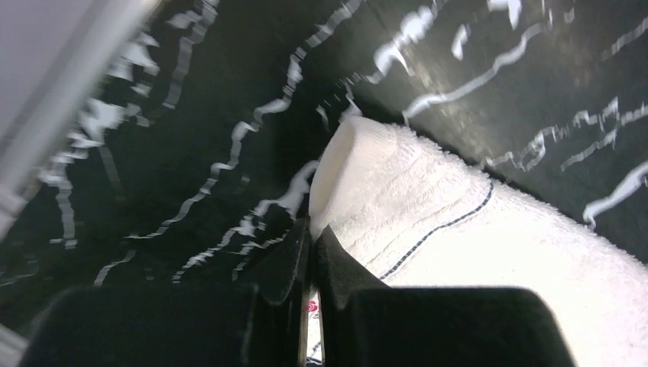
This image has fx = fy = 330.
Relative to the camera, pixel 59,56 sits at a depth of 145 mm.
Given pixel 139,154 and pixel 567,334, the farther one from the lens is pixel 567,334.
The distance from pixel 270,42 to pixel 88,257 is 163 mm.
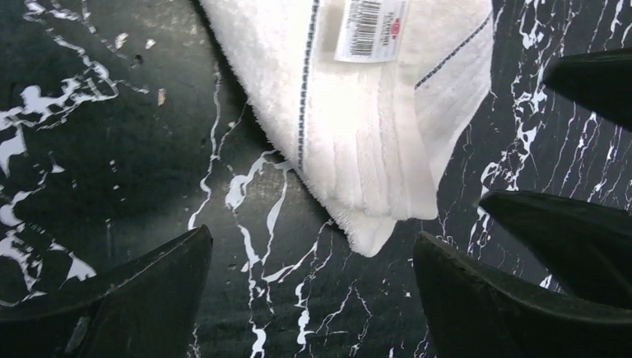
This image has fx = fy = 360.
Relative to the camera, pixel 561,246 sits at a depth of 130 mm.
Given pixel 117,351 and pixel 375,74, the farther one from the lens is pixel 375,74.
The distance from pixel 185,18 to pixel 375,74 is 96 mm.
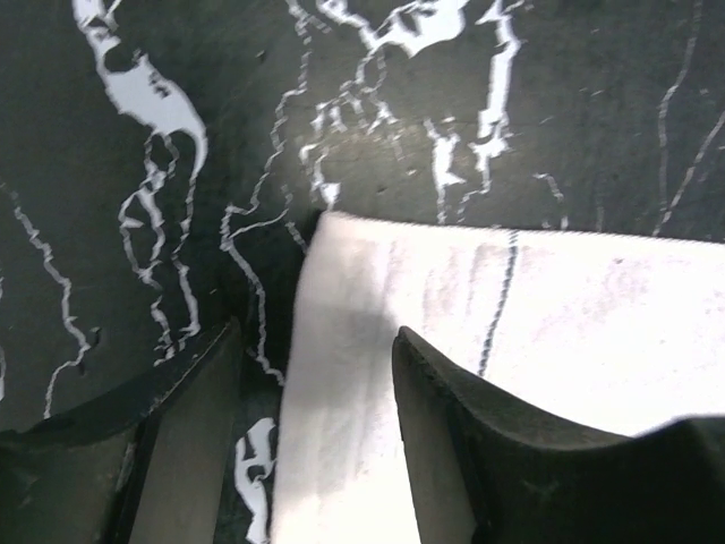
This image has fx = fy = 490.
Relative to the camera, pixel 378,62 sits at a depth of 141 mm.
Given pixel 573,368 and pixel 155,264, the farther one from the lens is pixel 573,368.
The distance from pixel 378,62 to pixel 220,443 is 116 mm.
